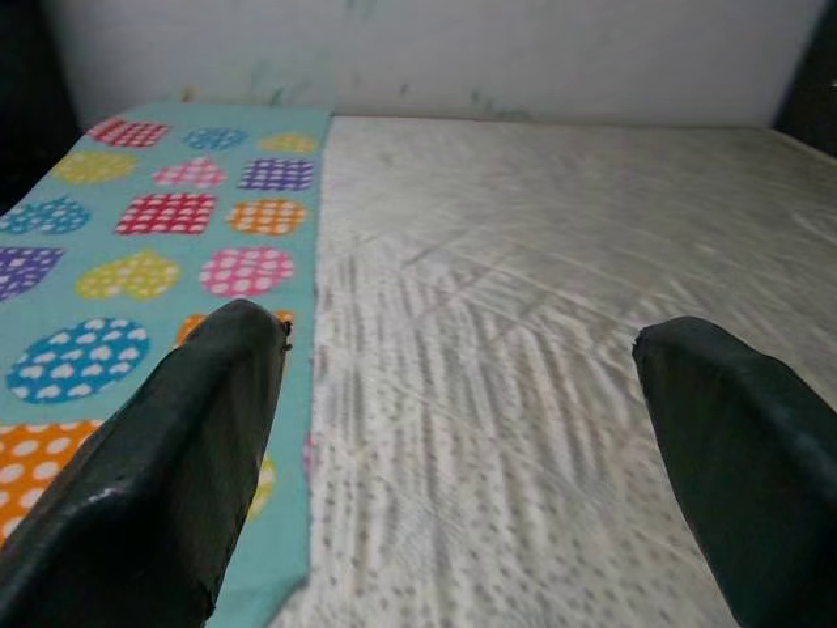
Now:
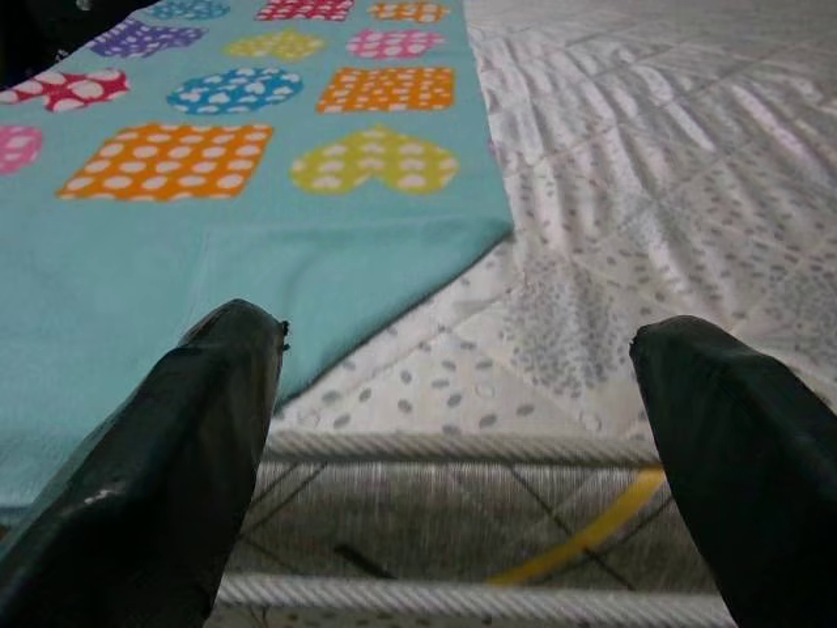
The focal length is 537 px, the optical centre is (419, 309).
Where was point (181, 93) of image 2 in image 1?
[22, 367]
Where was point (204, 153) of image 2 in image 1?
[37, 474]
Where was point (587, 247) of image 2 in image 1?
[367, 589]
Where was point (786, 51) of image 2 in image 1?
[577, 275]
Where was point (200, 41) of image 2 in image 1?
[53, 271]
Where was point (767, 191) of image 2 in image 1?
[523, 492]
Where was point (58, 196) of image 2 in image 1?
out of view
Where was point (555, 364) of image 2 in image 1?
out of view
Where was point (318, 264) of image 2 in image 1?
out of view
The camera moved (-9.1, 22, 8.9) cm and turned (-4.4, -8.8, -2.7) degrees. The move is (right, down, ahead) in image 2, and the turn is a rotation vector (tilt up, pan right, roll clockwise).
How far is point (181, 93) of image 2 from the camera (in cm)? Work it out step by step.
Same point in image 1: (22, 367)
Lens distortion: small
Without the rotation = (22, 367) rotated by (4.4, 8.8, 2.7) degrees = (137, 307)
Disparity in y = 307 - 93 = 214 px
Pixels from centre = 307 - 309 = -2 px
Depth = (focal length * move down - pixels from centre * move ahead) / disparity = (537 * 22 - (-2) * 8.9) / 214 = (11814 - (-17.8)) / 214 = 11831.8 / 214 = 55.3 cm
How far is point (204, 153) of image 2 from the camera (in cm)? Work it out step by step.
Same point in image 1: (37, 474)
Lens distortion: small
Without the rotation = (37, 474) rotated by (4.4, 8.8, 2.7) degrees = (150, 403)
Disparity in y = 403 - 153 = 250 px
Pixels from centre = 403 - 309 = 94 px
Depth = (focal length * move down - pixels from centre * move ahead) / disparity = (537 * 22 - 94 * 8.9) / 250 = (11814 - 836.6) / 250 = 10977.4 / 250 = 43.9 cm
